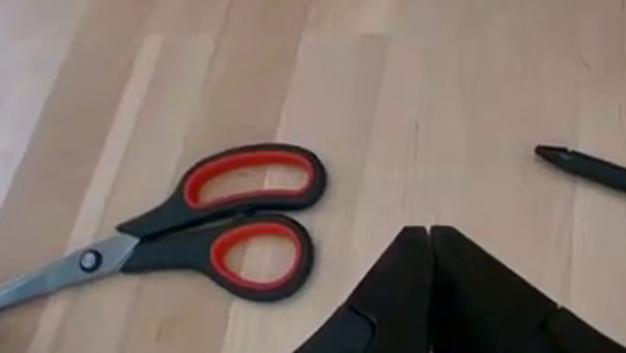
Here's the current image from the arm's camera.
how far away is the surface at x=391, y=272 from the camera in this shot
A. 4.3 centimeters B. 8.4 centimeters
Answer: B
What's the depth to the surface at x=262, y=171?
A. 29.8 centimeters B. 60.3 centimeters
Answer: A
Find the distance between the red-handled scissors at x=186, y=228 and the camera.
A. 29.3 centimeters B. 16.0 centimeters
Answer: A
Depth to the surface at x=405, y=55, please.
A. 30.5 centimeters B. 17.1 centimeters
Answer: A
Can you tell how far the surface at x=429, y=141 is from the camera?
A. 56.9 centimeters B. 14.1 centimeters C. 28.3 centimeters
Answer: C
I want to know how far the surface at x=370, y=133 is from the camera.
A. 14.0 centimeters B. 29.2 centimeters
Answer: B
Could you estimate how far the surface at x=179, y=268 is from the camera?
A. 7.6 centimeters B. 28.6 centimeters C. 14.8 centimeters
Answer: B
